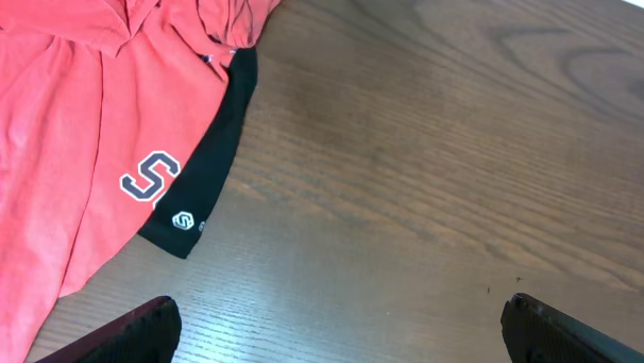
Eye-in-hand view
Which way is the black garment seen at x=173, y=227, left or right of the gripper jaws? left
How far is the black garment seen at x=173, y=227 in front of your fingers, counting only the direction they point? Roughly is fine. 20 cm
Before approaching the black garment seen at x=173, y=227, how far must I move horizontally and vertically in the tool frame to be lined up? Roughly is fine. 16 cm to the left and 10 cm down
